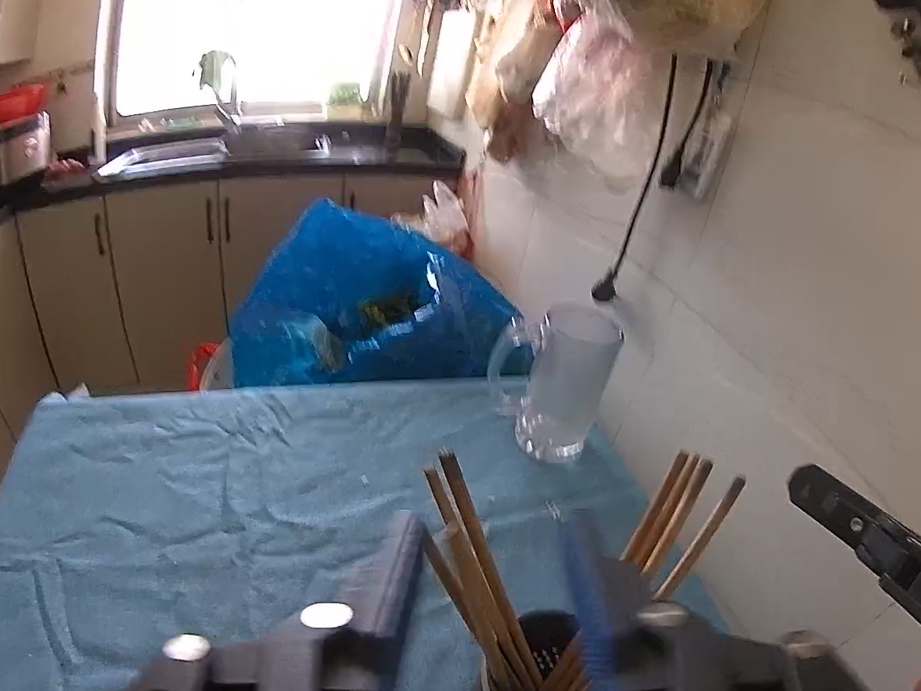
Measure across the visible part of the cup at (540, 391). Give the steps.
True size ≈ 16.5 cm
Edges: (520, 446), (574, 304)
Apparent size = √((574 - 520)² + (446 - 304)²) = 152 px
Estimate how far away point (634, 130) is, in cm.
56.1
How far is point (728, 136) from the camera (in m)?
0.458
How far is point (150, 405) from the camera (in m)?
0.442
